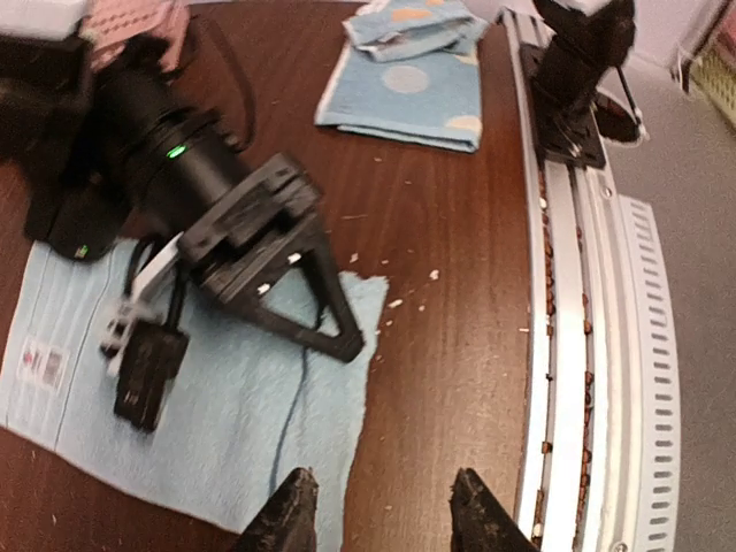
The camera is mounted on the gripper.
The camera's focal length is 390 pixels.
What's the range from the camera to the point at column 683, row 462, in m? 0.196 meters
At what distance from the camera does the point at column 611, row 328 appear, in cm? 23.8 centimeters
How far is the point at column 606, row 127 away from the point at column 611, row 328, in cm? 22.8 centimeters
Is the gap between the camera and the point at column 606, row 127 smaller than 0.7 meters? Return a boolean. true
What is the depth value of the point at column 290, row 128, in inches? 11.9 inches
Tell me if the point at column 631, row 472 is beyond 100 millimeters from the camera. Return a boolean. true
